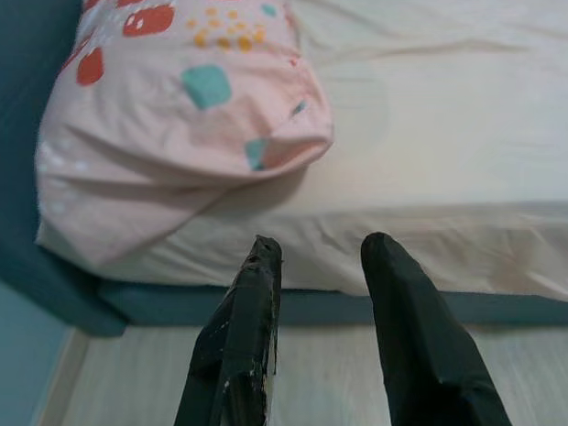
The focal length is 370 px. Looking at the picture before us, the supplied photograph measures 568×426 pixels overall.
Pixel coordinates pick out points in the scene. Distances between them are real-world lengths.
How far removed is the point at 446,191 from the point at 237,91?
298 millimetres

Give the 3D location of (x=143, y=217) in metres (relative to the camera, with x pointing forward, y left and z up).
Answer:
(0.470, 0.178, -0.006)

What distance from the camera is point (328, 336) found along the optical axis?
0.802 metres

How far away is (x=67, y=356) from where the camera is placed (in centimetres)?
77.9

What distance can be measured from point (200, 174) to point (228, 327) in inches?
14.28

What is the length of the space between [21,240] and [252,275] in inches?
21.83

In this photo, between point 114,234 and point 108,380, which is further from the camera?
point 108,380

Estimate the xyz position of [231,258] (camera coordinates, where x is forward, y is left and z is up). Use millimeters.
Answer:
(527, 75, -65)

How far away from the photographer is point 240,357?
63 millimetres

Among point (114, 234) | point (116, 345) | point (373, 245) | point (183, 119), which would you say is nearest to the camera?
point (373, 245)

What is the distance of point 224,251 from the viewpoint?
20.31 inches

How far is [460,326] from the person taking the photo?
0.071m

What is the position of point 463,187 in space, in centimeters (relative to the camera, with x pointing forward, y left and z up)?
(49.8, -23.8, 3.4)

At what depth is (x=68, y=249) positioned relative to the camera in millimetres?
496

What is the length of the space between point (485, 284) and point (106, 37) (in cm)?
65.9

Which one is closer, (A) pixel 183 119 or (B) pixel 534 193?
(A) pixel 183 119

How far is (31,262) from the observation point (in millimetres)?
534

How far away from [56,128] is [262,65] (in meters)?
0.255

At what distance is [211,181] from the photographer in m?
0.425

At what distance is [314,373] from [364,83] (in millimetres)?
563

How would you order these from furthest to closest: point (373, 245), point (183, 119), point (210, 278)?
point (210, 278), point (183, 119), point (373, 245)

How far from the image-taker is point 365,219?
492 millimetres

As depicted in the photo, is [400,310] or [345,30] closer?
[400,310]
